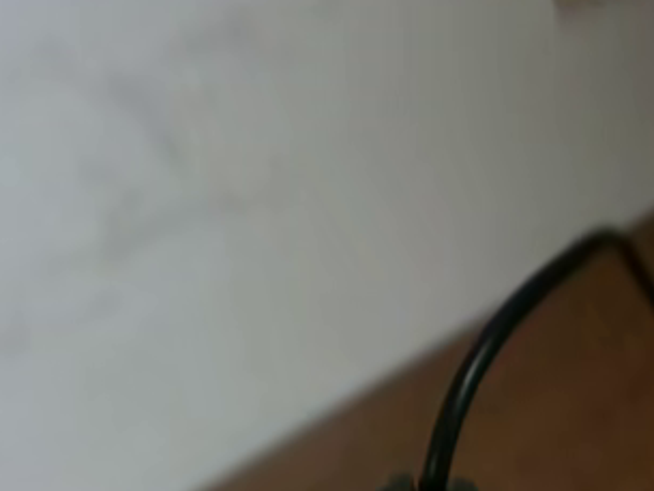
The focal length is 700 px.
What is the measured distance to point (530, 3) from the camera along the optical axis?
31.7 centimetres

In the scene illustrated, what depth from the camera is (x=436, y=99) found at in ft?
1.060

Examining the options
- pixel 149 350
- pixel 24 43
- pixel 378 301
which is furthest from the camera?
pixel 378 301

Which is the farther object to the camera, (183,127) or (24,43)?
(183,127)

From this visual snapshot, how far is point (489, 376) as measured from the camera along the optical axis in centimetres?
33.8

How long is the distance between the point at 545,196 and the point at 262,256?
0.496 ft

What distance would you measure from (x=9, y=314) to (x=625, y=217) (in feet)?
1.020

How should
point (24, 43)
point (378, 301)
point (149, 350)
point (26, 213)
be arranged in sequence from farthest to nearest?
point (378, 301), point (149, 350), point (26, 213), point (24, 43)

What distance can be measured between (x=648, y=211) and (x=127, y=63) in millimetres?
284

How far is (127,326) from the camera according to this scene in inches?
12.82

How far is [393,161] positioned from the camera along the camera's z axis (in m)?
0.329

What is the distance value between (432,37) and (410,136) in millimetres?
46

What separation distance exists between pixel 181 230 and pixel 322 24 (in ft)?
0.351

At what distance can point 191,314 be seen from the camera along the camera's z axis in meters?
0.331

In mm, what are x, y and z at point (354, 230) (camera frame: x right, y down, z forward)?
(14, -7, 337)

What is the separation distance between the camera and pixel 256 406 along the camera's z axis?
359mm

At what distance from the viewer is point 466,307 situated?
0.372 meters

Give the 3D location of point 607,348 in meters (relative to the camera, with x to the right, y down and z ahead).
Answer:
(0.133, 0.049, 0.314)

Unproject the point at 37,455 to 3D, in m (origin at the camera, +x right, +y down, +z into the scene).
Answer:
(-0.129, 0.095, 0.337)

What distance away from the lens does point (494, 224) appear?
0.356 metres

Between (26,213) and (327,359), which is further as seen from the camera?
(327,359)

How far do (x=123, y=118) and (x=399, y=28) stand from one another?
121mm

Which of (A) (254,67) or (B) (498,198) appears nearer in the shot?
(A) (254,67)
